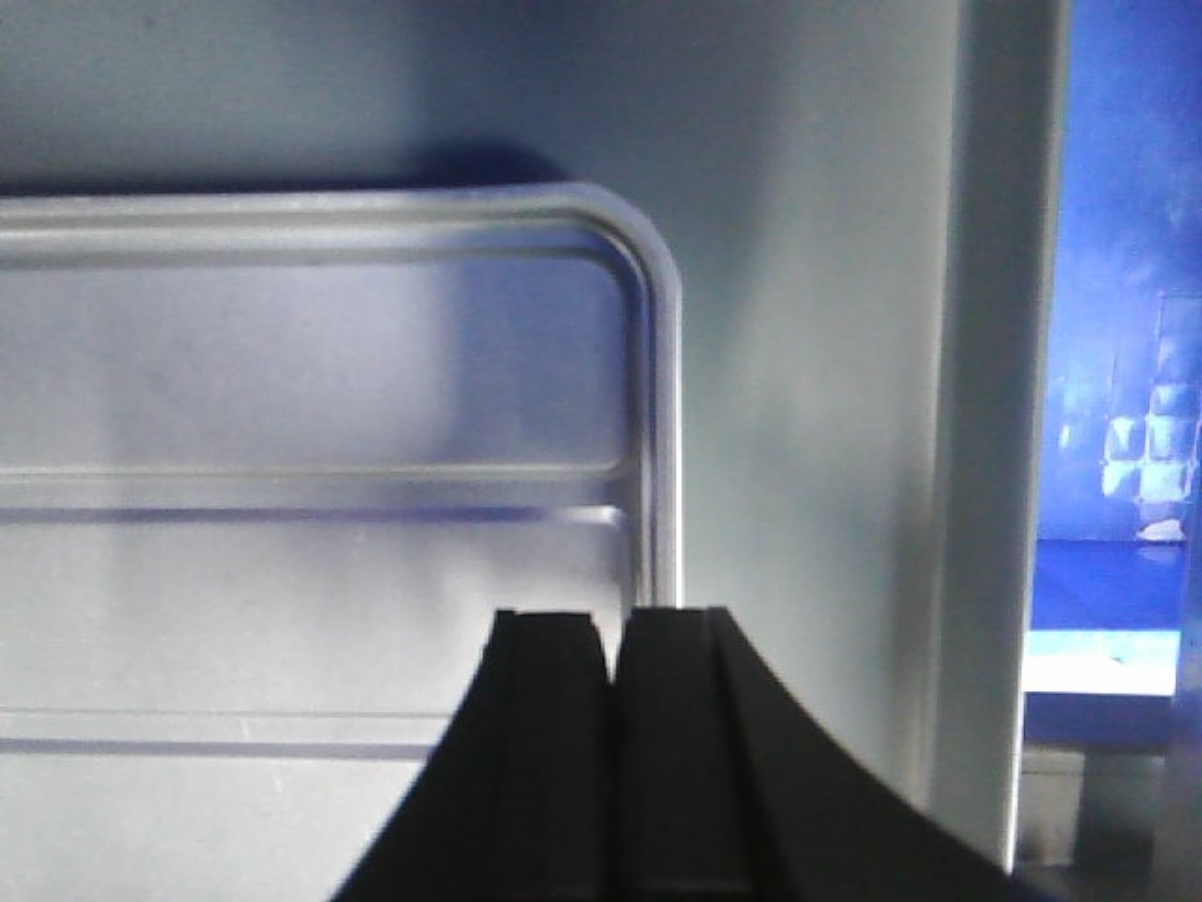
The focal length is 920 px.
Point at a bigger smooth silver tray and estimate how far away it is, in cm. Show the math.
Pixel: (314, 431)
Edge pixels: (339, 194), (339, 754)
Size in the image = 754 - 194 = 560 px
Real size ≈ 9.4 cm
Distance = focal length · real size / size in the image = 920 · 9.4 / 560 = 15.4 cm
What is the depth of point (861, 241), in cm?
15.3
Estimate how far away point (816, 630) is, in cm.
16.4
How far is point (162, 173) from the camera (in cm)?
14.9
